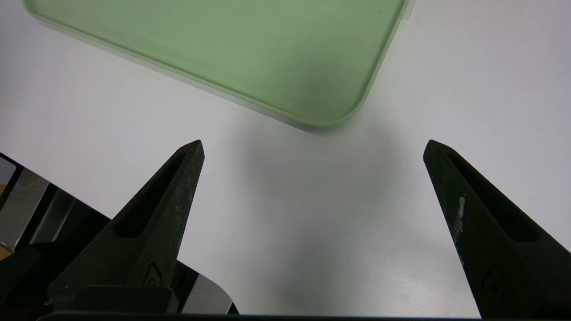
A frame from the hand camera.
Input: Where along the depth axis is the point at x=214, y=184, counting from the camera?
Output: Roughly 24.4 cm.
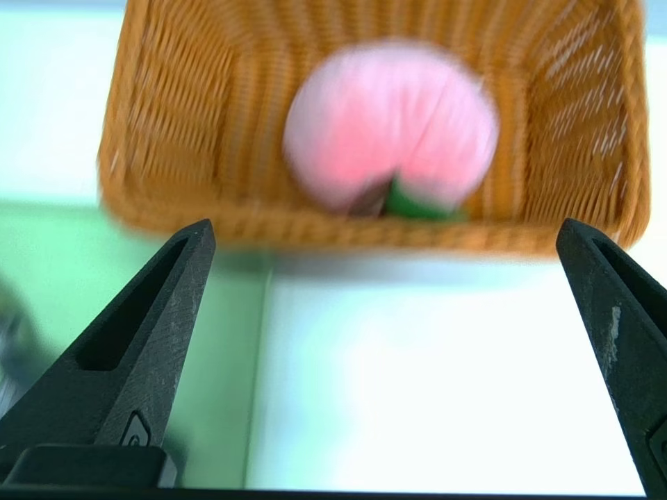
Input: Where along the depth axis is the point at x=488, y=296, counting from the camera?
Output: Roughly 30.9 cm.
